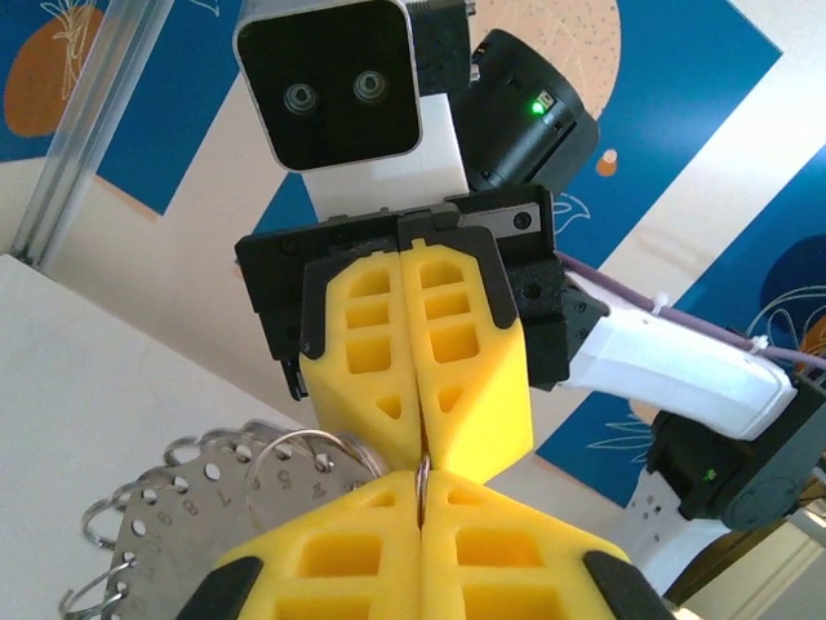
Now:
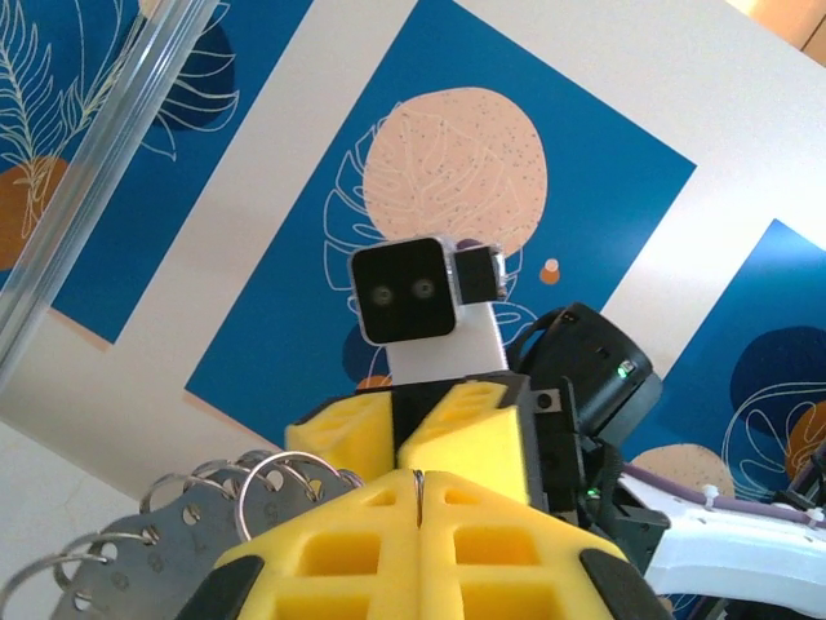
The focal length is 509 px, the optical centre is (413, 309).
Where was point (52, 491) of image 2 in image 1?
[126, 354]
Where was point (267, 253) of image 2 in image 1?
hidden
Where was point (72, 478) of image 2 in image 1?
[140, 343]
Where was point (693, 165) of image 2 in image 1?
[778, 53]
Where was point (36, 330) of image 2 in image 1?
[83, 197]
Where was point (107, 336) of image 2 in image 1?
[156, 207]
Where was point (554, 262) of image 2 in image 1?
[612, 153]
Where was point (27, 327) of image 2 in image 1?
[75, 194]
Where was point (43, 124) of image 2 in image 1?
out of view
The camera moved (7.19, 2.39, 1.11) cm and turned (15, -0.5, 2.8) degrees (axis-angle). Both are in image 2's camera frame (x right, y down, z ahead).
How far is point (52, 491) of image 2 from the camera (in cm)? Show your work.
Match in image 1: (126, 354)
Lens distortion: small
With the camera's turn undone = (126, 354) rotated by (-15, 0.5, -2.8) degrees = (120, 509)
Shift in x = 120 − 52 = 68 px
Pixels from centre = 120 − 413 = -293 px
Depth = (focal length × move right − pixels from centre × move ahead) / shift = (509 × 7.19 − (-293) × 1.11) / 68 = (3659.71 − (-325.23)) / 68 = 3984.94 / 68 = 58.6 cm
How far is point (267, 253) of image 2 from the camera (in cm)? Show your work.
Match in image 1: hidden, so can't triangulate
Depth ≈ 67.1 cm
